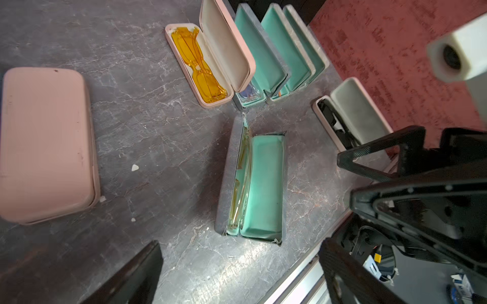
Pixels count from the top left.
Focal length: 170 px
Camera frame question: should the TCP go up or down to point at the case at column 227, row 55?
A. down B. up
B
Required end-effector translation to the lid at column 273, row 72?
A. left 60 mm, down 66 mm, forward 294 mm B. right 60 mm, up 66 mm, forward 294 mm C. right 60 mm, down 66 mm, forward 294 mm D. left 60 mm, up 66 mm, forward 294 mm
B
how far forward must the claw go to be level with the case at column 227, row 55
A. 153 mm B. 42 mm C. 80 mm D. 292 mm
D
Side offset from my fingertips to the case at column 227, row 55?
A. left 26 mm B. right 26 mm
A
